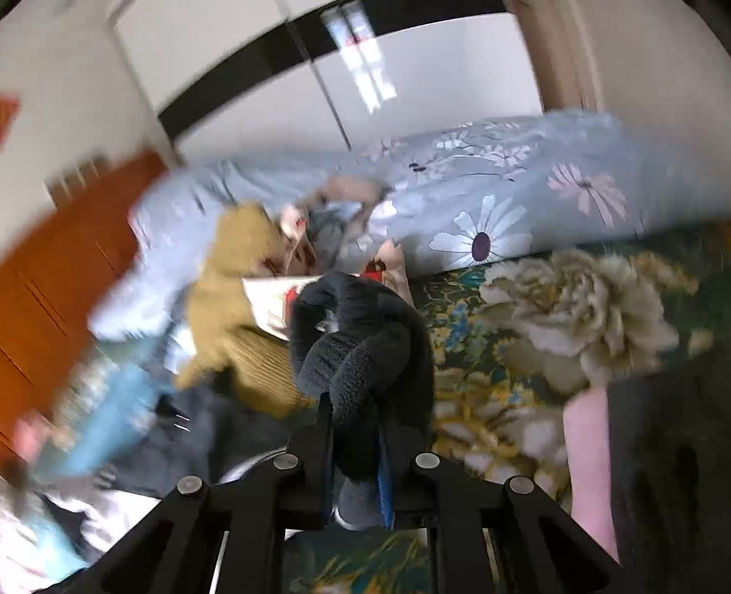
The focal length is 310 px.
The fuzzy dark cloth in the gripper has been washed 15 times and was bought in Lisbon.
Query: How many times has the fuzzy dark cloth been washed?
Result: 15 times
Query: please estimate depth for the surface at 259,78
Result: 1236 millimeters
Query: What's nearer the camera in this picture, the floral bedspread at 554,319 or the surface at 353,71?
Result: the floral bedspread at 554,319
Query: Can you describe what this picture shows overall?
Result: A black gripper holds a bunched-up piece of fuzzy dark cloth over a bed with flowery bedding. Clothes and other fabric items lie in a messy pile to the left, with a reddish-brown wooden panel beside them. Glossy white panels with a dark band stand in the background.
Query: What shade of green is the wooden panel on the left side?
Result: It isn't green; it's reddish-brown.
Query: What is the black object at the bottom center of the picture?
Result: A two-fingered gripper
